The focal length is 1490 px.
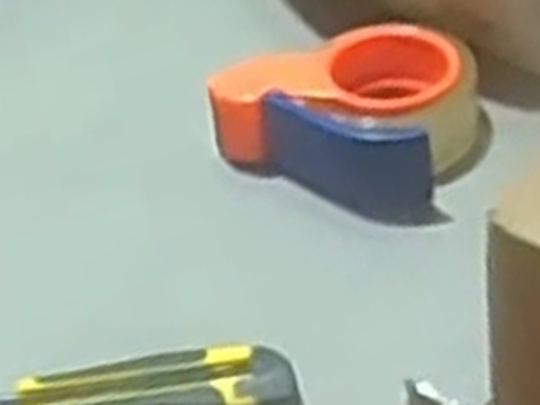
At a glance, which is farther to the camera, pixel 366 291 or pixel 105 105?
pixel 105 105

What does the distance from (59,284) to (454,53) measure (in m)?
0.262

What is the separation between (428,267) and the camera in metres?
0.821

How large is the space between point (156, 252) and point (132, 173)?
0.058 m

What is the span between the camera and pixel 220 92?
0.855 m

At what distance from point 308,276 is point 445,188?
0.097m

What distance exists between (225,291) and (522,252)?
0.276m

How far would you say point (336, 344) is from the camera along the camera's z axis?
800 mm

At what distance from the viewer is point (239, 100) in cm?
84.7

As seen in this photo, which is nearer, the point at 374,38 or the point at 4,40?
the point at 374,38

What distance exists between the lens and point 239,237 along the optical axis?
84.3 cm

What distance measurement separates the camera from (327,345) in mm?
800

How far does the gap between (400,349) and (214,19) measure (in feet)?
0.948

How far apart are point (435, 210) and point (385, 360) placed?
9.7 centimetres

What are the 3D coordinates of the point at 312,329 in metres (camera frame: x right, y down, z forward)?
(0.023, 0.069, 0.806)

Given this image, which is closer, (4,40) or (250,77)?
(250,77)

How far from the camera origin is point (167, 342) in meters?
0.799

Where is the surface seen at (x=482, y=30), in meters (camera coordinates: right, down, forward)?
(0.128, -0.103, 0.895)

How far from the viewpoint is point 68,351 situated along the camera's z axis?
0.792 m

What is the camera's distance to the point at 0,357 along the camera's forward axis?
78.5cm

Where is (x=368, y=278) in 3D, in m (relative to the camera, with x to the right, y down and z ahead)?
(0.055, 0.042, 0.822)
